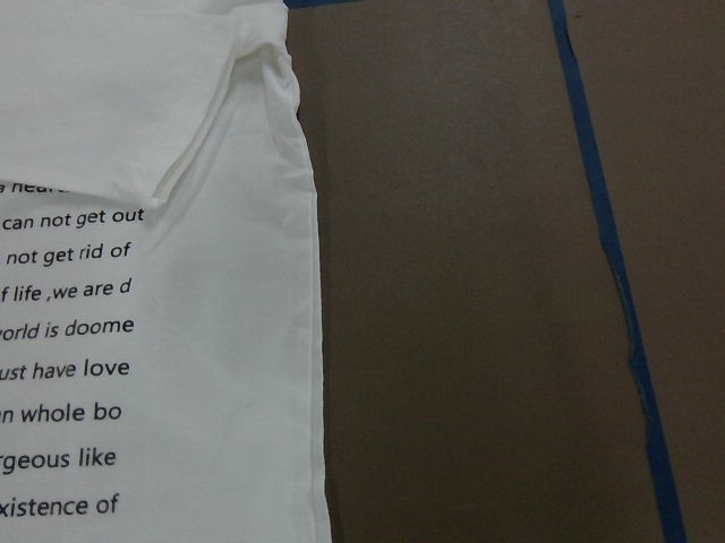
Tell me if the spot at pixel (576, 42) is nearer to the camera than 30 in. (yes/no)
yes
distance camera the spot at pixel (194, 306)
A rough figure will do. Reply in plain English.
Around 11 in.
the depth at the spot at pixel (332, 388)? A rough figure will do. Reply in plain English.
I'd estimate 11 in.
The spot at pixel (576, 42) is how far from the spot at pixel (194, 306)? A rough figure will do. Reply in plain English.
11 in or so.
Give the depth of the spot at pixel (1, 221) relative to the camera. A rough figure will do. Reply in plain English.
About 12 in.
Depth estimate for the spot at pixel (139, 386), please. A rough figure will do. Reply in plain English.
The depth is 11 in.
